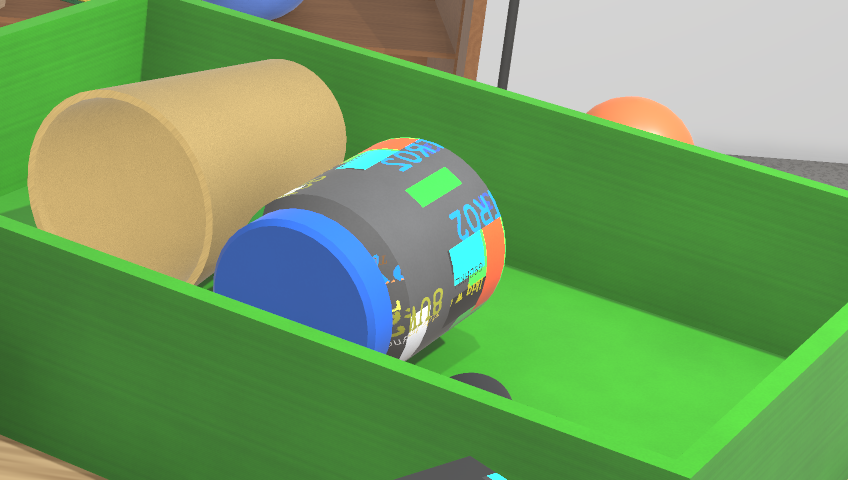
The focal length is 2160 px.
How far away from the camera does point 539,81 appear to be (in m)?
3.61

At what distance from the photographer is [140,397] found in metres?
0.69

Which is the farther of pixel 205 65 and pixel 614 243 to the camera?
pixel 205 65

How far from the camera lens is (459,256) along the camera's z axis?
779 millimetres

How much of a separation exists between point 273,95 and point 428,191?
0.10 m

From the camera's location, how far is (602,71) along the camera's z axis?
3616 mm

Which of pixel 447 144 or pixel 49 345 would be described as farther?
pixel 447 144

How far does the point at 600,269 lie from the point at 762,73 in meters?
2.82

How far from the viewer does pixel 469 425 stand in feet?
2.08

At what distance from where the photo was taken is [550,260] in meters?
0.90

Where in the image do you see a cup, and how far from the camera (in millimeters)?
(149,179), 878 millimeters

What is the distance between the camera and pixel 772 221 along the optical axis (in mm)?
845

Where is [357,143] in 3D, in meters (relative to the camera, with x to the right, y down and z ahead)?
(-0.029, -0.042, 0.931)

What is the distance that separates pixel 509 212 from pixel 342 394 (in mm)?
264

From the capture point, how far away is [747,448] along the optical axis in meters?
0.64

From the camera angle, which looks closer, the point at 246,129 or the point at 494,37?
the point at 246,129

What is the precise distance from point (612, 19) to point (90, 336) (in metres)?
2.94

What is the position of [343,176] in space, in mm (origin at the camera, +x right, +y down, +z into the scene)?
(-29, -23, 775)
